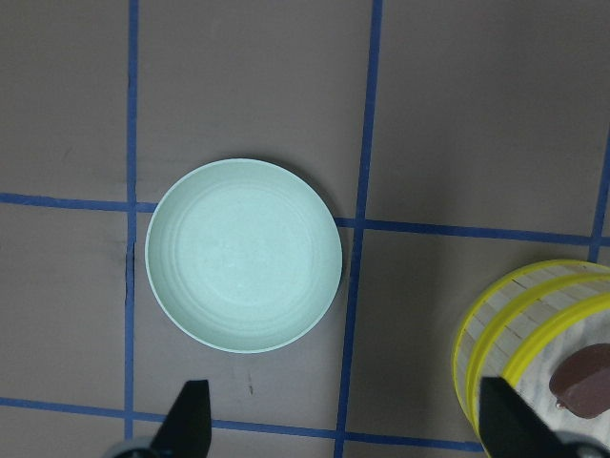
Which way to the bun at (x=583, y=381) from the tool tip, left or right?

right

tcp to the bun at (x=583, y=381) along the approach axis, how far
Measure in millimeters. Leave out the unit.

196

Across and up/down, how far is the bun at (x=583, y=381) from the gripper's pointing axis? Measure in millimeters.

right 217, then down 89

